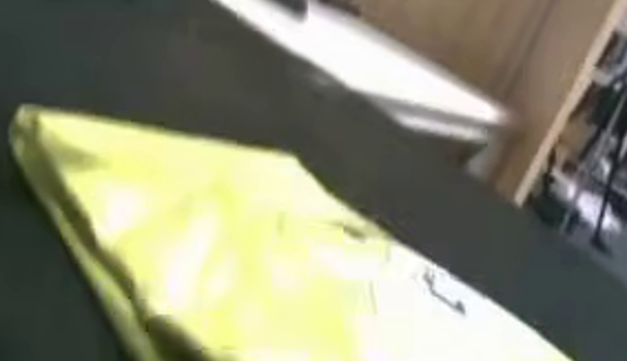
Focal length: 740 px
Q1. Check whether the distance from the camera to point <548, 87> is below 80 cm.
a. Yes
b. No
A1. b

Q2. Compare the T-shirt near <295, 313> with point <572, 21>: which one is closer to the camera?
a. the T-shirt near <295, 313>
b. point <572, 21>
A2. a

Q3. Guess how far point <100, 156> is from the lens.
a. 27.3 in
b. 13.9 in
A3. b

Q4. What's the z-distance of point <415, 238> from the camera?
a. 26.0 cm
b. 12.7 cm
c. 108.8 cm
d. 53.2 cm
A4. d

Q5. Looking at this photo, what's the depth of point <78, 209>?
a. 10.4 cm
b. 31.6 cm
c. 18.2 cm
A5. b

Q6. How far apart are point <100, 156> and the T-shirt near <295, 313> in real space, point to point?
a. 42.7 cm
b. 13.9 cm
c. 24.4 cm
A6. b

